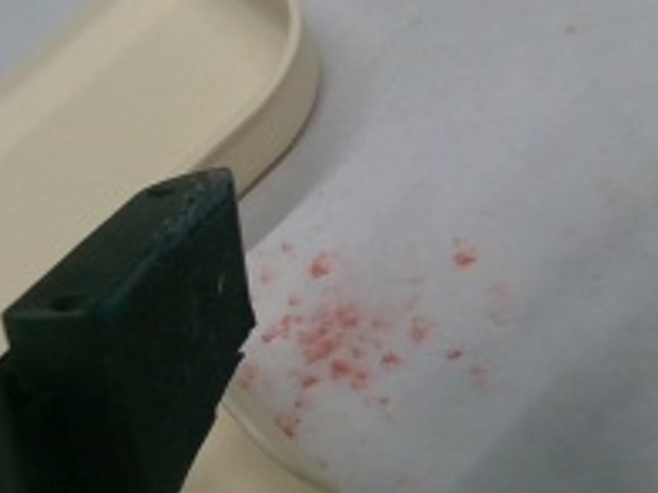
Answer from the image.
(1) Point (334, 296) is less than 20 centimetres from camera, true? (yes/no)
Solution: yes
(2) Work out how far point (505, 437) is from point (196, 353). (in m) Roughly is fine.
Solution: 0.06 metres
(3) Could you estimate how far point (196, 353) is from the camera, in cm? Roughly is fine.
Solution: 10 centimetres
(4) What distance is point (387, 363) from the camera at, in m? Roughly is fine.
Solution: 0.15 metres
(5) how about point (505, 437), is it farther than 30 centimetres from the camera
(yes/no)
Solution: no
